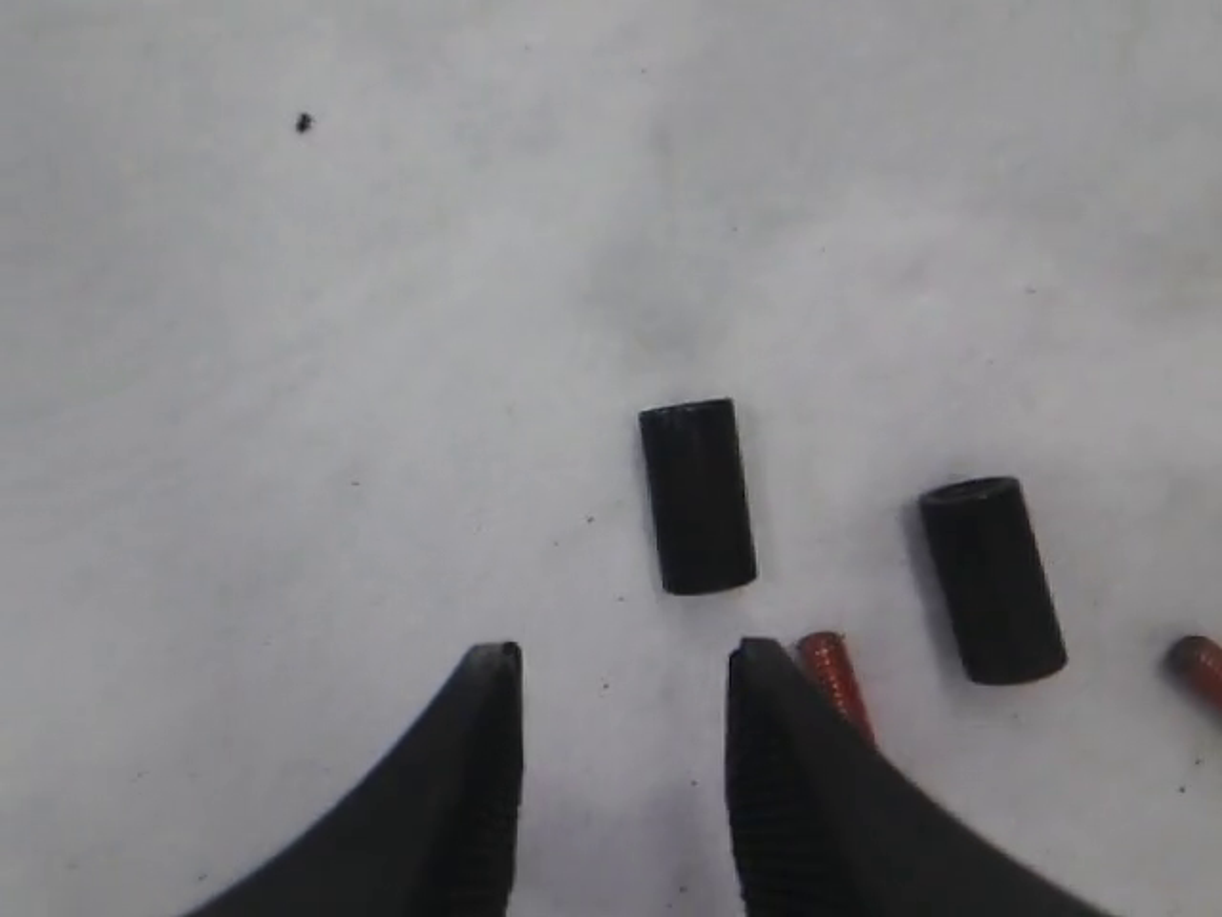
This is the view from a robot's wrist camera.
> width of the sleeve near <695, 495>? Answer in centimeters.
1.8 centimeters.
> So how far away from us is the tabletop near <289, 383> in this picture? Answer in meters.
0.186 meters.
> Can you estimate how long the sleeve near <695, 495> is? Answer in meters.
0.036 meters.
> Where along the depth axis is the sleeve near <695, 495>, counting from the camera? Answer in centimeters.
17.3 centimeters.
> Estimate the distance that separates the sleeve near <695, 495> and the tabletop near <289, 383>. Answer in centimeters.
8.4 centimeters.
